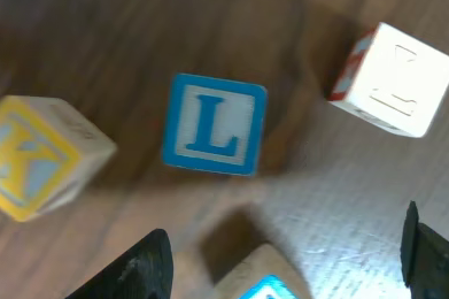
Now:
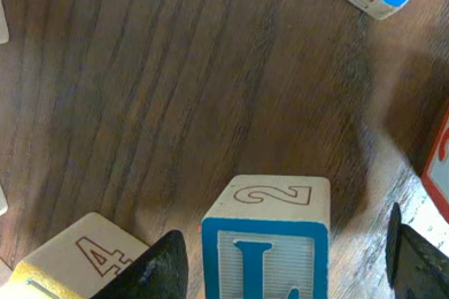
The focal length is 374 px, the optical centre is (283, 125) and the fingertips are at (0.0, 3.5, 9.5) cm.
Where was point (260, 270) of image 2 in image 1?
[211, 119]
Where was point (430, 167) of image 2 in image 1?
[335, 87]
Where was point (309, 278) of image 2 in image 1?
[246, 129]
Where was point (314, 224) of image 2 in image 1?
[256, 87]
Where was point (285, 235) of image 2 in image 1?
[235, 93]
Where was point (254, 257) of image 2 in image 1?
[209, 108]
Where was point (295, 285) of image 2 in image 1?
[236, 134]
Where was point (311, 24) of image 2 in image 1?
out of view
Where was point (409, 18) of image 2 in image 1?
out of view
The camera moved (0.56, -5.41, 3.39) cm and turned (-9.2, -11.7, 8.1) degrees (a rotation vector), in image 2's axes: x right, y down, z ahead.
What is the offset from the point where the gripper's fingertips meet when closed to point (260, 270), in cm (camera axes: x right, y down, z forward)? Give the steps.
Same point in image 1: (211, 119)
Lens distortion: small
Without the rotation = (211, 119) rotated by (9.2, 11.7, -8.1) degrees = (283, 64)
Disparity in y = 64 - 270 = -206 px
Pixels from centre = 64 - 125 = -61 px
Depth = (focal length * move down - pixels from centre * move ahead) / disparity = (374 * (-5.41) - (-61) * 3.39) / (-206) = (-2023.34 - (-206.79)) / (-206) = -1816.55 / (-206) = 8.8 cm
Right of the camera = (x - centre x) * depth / focal length = (260 - 283) * 8.8 / 374 = -0.5 cm
Down from the camera = (y - centre y) * depth / focal length = (270 - 125) * 8.8 / 374 = 3.4 cm
From the fingertips = (right, down, depth) - fingertips = (-0.5, 3.4, 8.8) - (0.0, 3.5, 9.5) = (-0.5, -0.1, -0.7) cm
Between the fingers? yes
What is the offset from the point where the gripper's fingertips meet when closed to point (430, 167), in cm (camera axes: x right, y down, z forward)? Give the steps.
Same point in image 1: (335, 87)
Lens distortion: small
Without the rotation = (335, 87) rotated by (9.2, 11.7, -8.1) degrees = (408, 8)
Disparity in y = 8 - 167 = -159 px
Pixels from centre = 8 - 125 = -117 px
Depth = (focal length * move down - pixels from centre * move ahead) / disparity = (374 * (-5.41) - (-117) * 3.39) / (-159) = (-2023.34 - (-396.63)) / (-159) = -1626.71 / (-159) = 10.2 cm
Right of the camera = (x - centre x) * depth / focal length = (430 - 283) * 10.2 / 374 = 4.0 cm
Down from the camera = (y - centre y) * depth / focal length = (167 - 125) * 10.2 / 374 = 1.1 cm
From the fingertips = (right, down, depth) - fingertips = (4.0, 1.1, 10.2) - (0.0, 3.5, 9.5) = (4.0, -2.4, 0.7) cm
Between the fingers? no
